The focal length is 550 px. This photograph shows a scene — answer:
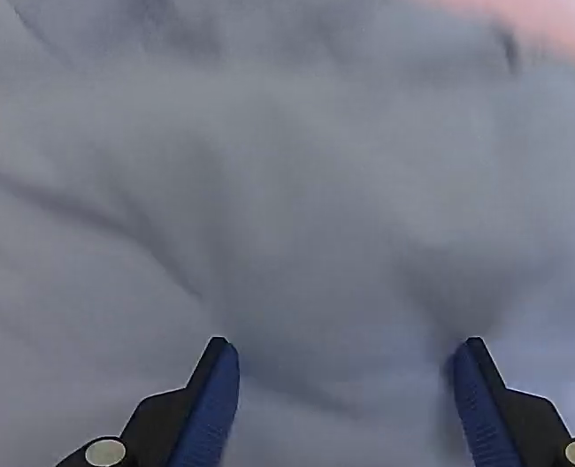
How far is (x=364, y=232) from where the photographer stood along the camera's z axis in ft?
0.53

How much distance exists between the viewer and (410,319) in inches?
6.03

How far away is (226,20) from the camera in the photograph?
203mm

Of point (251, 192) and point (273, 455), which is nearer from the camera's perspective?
point (273, 455)

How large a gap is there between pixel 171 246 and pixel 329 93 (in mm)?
75

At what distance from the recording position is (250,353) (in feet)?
0.52

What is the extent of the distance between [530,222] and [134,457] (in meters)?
0.13

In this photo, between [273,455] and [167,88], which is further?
[167,88]

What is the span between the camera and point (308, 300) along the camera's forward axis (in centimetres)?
16.0

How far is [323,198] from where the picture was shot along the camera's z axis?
0.17 metres

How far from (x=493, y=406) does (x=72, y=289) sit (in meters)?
0.14

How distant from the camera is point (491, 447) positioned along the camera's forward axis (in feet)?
0.31

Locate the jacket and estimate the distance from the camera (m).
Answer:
(172,190), 0.178 m

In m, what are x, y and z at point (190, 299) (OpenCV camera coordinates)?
(-0.031, 0.021, 0.169)

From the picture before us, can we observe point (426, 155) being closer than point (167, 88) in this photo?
Yes

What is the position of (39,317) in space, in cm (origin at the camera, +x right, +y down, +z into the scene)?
(-8.4, 2.8, 16.9)

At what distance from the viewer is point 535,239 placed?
0.15 m

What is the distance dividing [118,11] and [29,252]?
13.0cm
